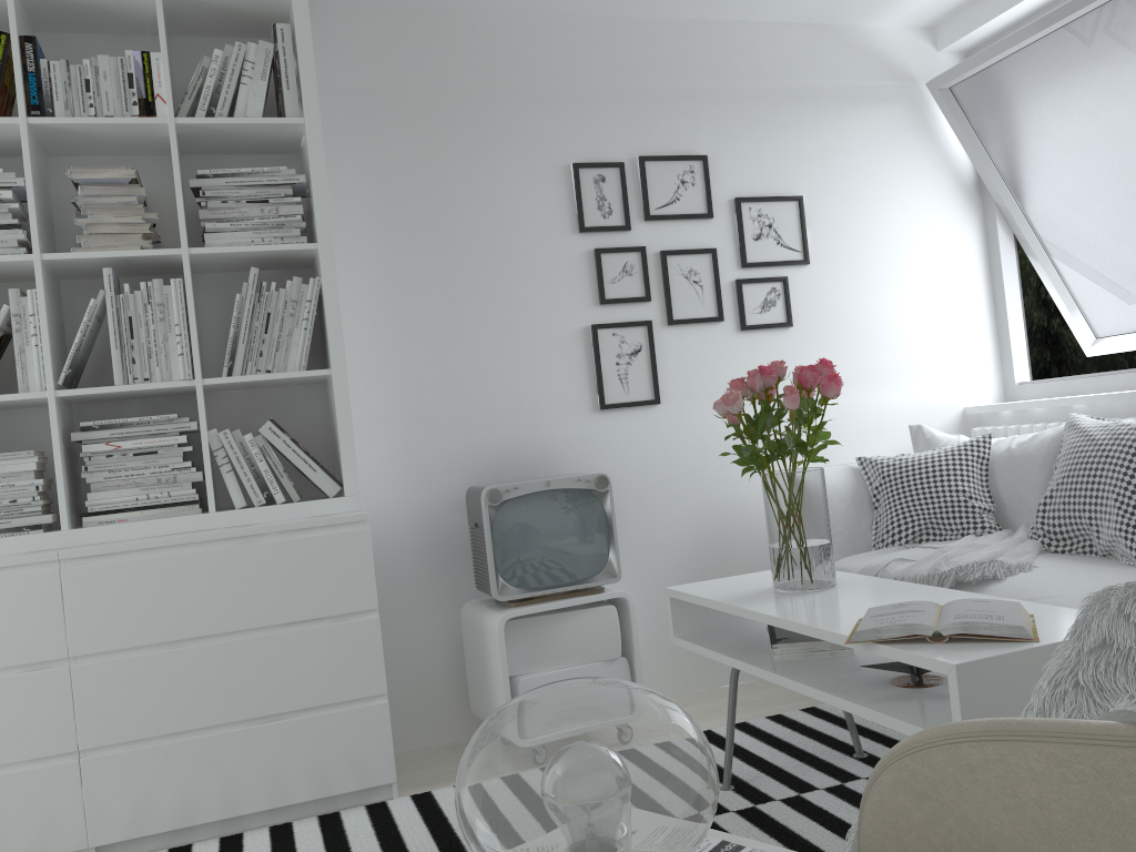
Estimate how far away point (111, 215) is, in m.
2.905
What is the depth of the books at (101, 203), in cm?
291.4
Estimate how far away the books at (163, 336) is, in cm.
288.3
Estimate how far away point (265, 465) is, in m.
2.892
